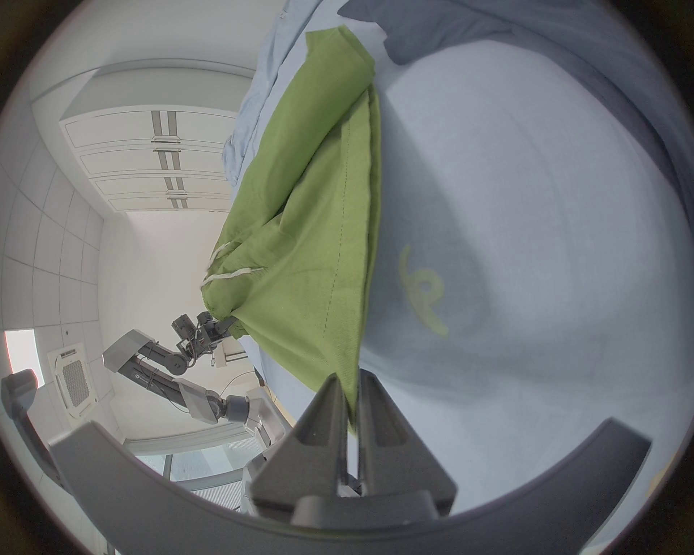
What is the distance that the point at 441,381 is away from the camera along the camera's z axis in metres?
0.089

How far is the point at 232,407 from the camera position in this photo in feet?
1.314

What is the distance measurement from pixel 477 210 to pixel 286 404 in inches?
17.71

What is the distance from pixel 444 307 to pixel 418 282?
2.0 cm

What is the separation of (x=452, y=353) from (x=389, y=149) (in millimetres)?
129

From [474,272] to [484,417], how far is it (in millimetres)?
75

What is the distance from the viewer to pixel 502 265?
0.215 ft

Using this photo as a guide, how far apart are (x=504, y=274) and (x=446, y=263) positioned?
28mm

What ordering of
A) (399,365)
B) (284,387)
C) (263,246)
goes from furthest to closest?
1. (284,387)
2. (263,246)
3. (399,365)

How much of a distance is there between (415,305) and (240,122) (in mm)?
956

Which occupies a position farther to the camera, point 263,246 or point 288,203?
point 263,246

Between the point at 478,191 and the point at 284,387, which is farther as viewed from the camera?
the point at 284,387

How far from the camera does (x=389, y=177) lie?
11.0cm

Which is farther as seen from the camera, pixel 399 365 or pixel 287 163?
pixel 287 163

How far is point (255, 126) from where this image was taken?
0.530 meters

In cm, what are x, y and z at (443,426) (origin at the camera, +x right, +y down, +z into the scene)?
(5.8, 8.8, 8.5)

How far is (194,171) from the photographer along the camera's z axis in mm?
1235

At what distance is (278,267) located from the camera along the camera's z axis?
218 mm

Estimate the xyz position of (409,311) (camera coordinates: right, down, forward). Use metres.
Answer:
(0.037, 0.020, 0.105)

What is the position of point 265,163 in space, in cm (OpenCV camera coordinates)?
(-7.9, -11.2, 15.8)

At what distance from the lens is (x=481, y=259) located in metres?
0.073

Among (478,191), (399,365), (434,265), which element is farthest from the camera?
(399,365)

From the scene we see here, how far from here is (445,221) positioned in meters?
0.085
